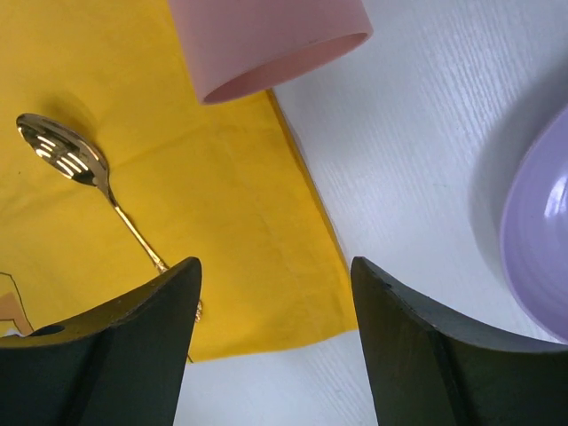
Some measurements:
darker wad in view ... NO
pink cup pixel ... (266, 40)
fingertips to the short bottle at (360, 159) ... No short bottle visible
forward TCP travel left to the spoon at (67, 158) ... 10.8 centimetres
